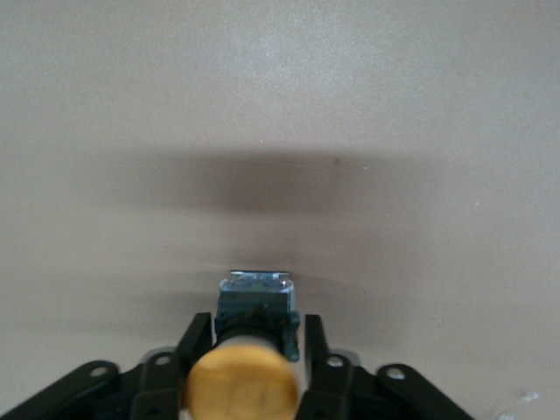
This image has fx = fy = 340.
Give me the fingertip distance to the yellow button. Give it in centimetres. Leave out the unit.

5.6

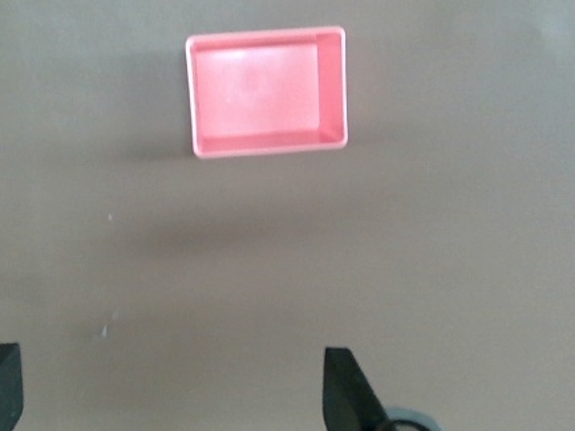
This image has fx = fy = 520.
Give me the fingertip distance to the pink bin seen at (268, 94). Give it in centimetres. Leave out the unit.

40.8

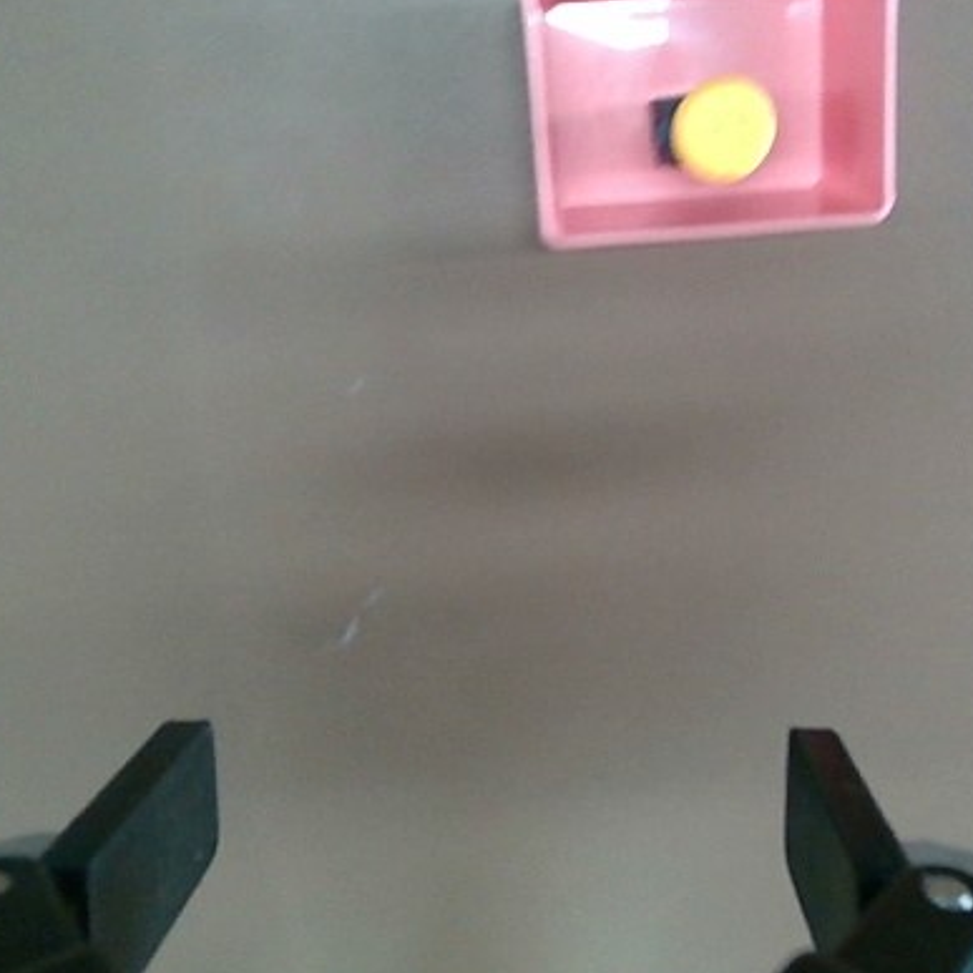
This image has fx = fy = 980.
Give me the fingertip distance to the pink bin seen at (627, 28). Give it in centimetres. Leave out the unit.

36.2

